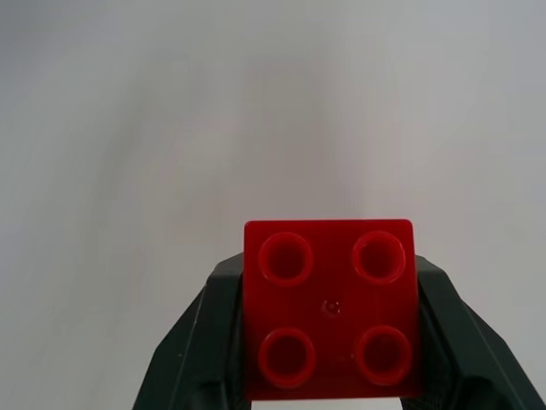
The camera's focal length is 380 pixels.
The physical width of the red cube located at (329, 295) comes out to 3.2 centimeters.
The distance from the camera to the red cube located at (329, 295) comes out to 6.9 centimeters.
